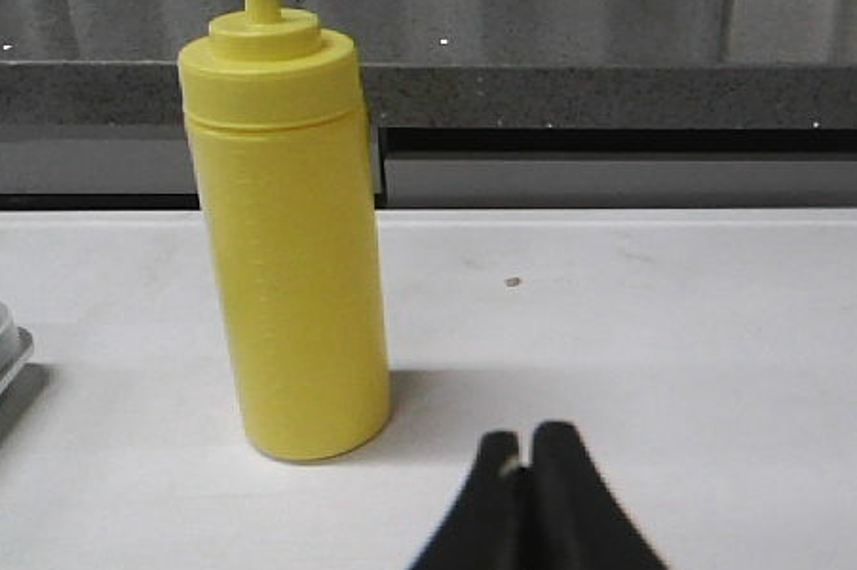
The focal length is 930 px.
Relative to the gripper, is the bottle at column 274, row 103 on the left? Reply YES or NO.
YES
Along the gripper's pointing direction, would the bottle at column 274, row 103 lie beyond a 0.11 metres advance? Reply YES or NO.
YES
